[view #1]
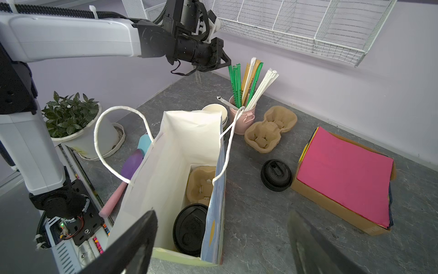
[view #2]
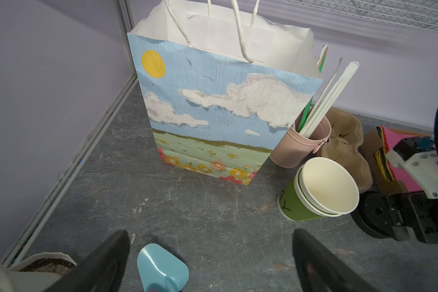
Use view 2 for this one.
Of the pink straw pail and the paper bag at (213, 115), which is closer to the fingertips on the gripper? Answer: The paper bag.
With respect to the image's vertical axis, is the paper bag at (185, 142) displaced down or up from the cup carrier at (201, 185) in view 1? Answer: Up.
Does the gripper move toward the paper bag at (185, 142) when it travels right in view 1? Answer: No.
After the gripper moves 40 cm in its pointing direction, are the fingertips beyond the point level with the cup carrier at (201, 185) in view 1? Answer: Yes.
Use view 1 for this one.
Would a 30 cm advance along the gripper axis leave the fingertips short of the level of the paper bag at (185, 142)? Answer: No.
